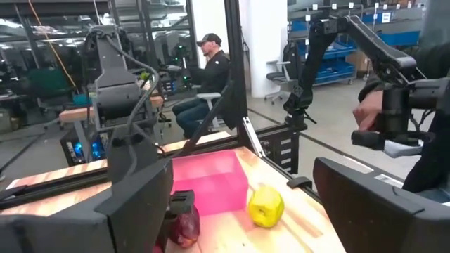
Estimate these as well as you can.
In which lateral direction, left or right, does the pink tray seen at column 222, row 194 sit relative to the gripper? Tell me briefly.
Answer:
Should be left.
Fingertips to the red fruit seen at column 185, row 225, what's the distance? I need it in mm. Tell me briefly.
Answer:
Estimated at 354 mm.
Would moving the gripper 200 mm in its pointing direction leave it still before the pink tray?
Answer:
Yes.
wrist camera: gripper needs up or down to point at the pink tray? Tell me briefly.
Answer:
Direction: down.
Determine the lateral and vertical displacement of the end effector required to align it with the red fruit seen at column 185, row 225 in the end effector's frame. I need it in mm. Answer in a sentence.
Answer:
The gripper should go 86 mm to the left and 253 mm down.
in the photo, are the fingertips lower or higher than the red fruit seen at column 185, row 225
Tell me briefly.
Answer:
In the photo, the fingertips appear higher than the red fruit seen at column 185, row 225.
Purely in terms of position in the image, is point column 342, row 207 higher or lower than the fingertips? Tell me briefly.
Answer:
In the image, point column 342, row 207 appears lower than the fingertips.
